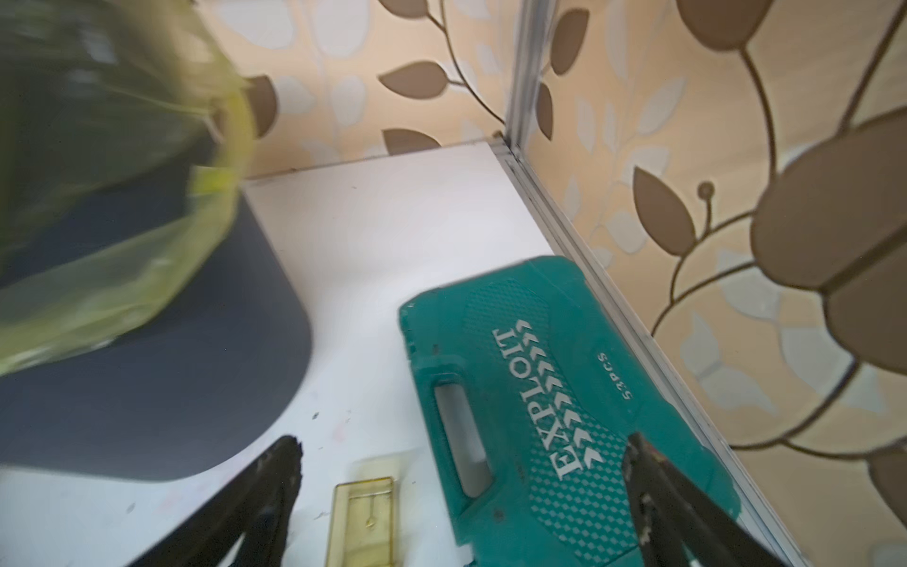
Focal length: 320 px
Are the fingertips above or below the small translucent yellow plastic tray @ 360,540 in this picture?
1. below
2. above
2.
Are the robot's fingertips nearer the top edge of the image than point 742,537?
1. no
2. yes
2.
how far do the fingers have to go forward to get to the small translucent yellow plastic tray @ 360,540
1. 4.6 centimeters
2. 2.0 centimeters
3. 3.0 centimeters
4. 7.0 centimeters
4.
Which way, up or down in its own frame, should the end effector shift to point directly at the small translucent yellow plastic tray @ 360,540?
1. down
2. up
1.
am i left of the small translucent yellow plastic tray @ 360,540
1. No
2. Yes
1.
